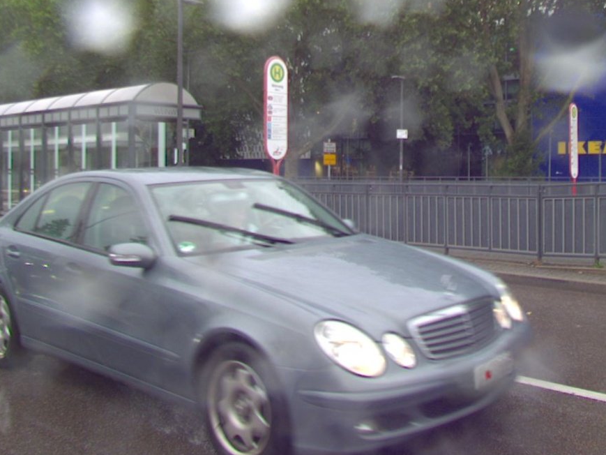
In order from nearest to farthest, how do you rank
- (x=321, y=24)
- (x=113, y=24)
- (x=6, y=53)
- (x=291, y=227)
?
(x=291, y=227), (x=321, y=24), (x=113, y=24), (x=6, y=53)

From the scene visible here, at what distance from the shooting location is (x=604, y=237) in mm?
7774

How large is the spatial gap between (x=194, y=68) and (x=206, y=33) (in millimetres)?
9055

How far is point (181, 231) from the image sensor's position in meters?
5.56

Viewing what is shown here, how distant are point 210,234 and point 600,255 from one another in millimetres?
4763

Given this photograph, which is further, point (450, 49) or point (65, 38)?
point (65, 38)

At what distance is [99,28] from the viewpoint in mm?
43070

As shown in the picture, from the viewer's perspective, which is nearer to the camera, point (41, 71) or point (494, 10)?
point (494, 10)

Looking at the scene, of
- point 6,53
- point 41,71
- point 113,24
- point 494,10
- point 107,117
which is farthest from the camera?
point 6,53

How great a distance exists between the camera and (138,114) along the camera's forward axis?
1535cm

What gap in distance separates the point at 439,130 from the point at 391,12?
15391 mm

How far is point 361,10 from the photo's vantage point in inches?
1326

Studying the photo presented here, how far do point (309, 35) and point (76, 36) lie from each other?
73.9 feet

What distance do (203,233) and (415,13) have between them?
26.5m

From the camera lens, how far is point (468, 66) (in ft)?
100

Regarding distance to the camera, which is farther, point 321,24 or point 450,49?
point 321,24

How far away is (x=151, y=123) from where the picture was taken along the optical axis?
679 inches

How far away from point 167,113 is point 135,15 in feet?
84.3

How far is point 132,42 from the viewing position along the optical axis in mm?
42135

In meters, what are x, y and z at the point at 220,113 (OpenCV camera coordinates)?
(-5.76, -7.95, 49.91)

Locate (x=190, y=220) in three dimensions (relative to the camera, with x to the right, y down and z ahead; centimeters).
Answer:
(-87, -6, 562)

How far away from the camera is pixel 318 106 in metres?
43.0

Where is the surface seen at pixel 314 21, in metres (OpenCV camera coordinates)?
(0.68, -12.20, 41.66)
